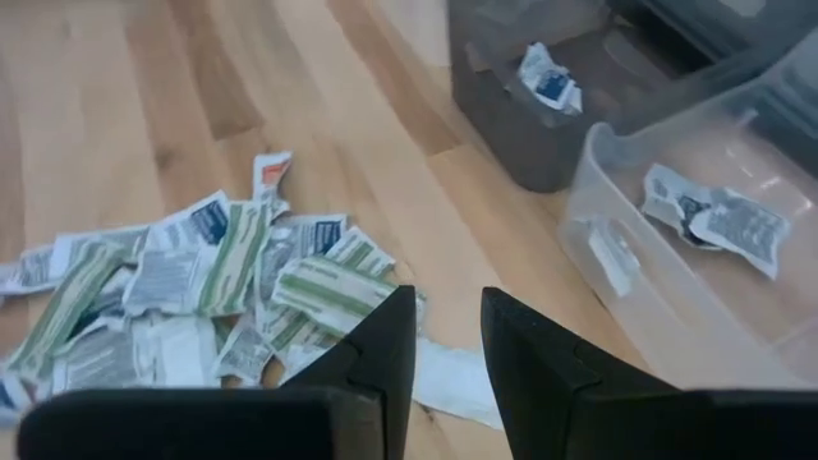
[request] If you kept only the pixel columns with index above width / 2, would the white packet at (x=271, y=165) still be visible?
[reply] No
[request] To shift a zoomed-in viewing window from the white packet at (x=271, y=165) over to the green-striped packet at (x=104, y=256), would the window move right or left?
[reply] Left
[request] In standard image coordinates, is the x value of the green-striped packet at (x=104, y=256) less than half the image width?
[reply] Yes
